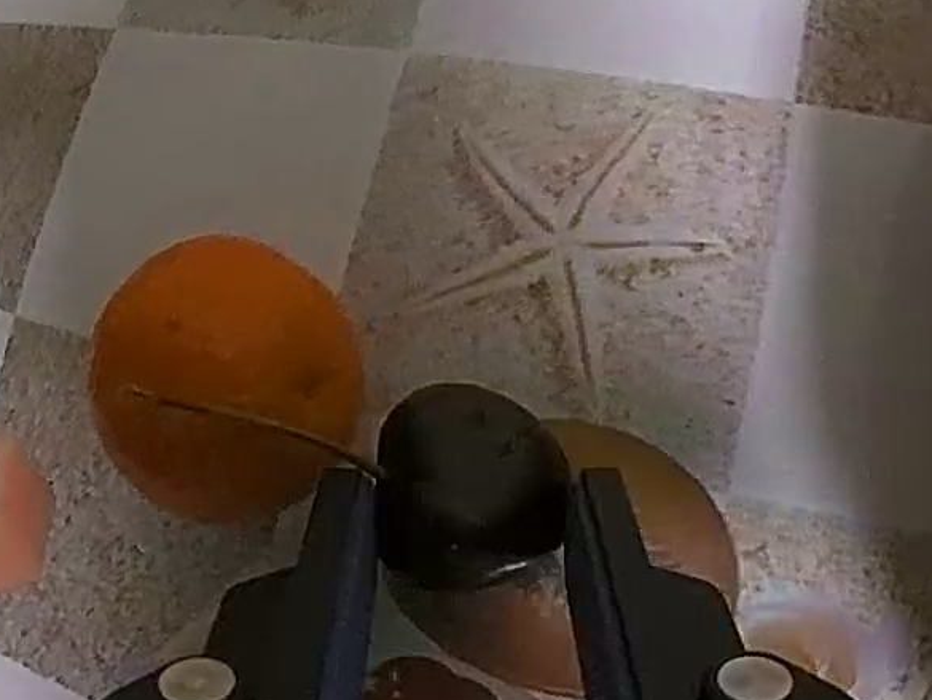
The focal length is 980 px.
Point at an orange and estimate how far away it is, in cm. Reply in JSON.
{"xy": [220, 321], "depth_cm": 12.8}
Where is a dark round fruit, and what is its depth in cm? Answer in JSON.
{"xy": [477, 479], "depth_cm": 12.1}
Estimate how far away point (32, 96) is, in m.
0.192
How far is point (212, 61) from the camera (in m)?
0.181
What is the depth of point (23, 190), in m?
0.185
